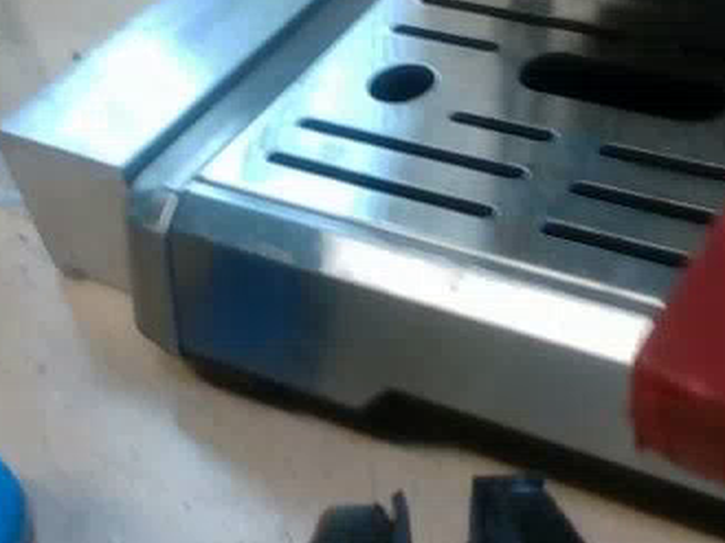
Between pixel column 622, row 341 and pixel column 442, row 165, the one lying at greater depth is pixel column 442, row 165.
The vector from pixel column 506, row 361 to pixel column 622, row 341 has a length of 28 millimetres.
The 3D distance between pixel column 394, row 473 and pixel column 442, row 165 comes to 77 millimetres.
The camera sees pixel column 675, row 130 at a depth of 321 millimetres.
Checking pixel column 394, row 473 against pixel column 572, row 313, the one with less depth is pixel column 572, row 313.
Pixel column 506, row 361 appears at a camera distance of 293 millimetres.
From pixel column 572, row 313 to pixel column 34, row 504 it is 152 millimetres.
